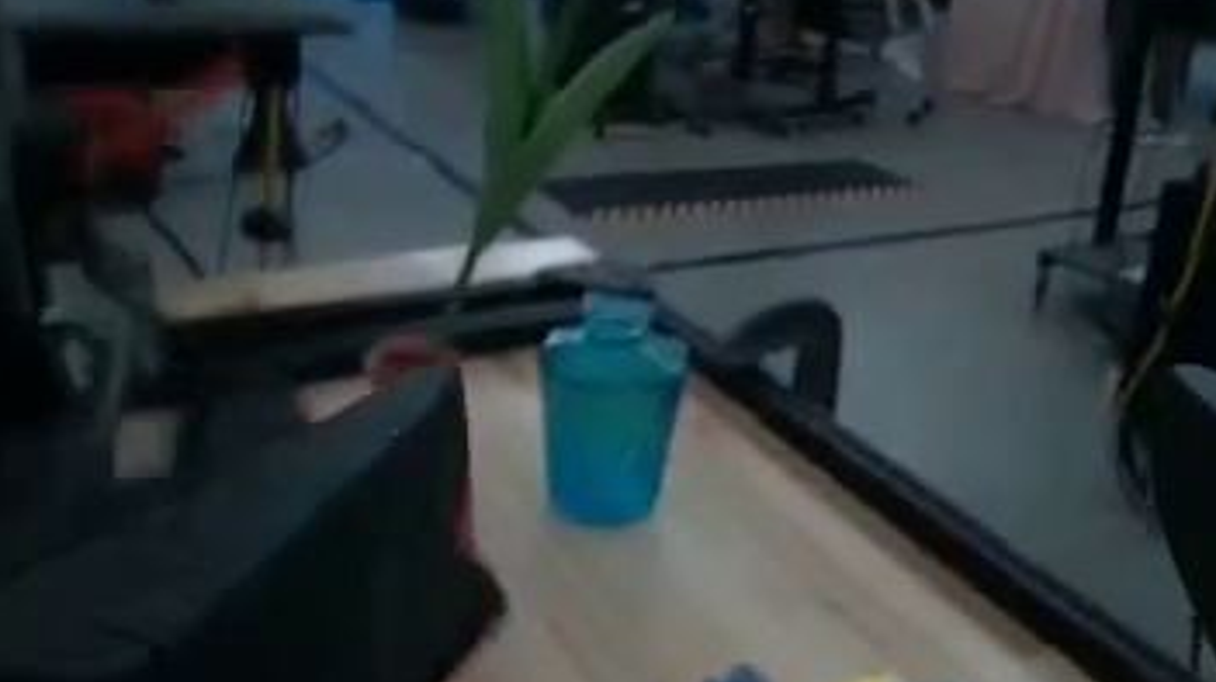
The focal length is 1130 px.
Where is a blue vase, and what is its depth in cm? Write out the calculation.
Position in the image: (614, 365)
Opposite edges: (614, 295), (614, 524)
Size in the image = 524 - 295 = 229 px
Real size ≈ 10.5 cm
Depth = focal length · real size / size in the image = 1130 · 10.5 / 229 = 51.8 cm
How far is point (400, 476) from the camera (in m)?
0.09
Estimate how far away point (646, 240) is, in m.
3.38
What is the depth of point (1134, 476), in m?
2.23
